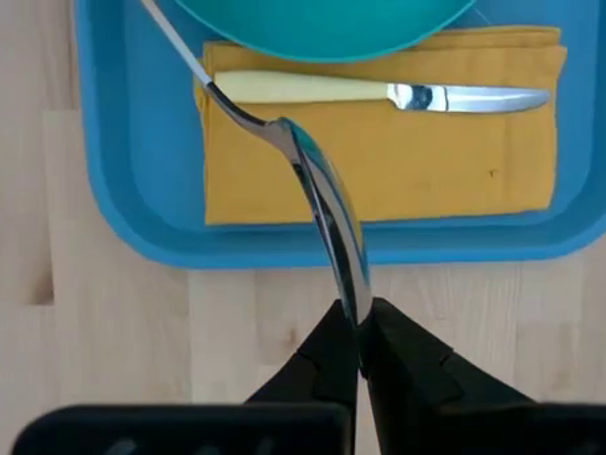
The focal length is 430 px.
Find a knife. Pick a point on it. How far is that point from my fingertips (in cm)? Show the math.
Where the fingertips would meet: pixel (355, 315), depth: about 10.9 cm
Knife: pixel (249, 85), depth: about 26.8 cm
Ahead = object depth - fingertip depth = 26.8 - 10.9 = 15.9 cm
Right of the fingertips: about -5.1 cm
Down from the fingertips: about -11.6 cm
Total distance = sqrt(ahead^2 + right^2 + down^2) = sqrt(15.9^2 + (-5.1)^2 + (-11.6)^2) = 20.3 cm
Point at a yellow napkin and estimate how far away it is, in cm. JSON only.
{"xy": [428, 165], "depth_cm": 28.4}
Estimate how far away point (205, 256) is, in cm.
27.2
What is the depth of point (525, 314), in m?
0.30
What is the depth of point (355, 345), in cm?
7.8
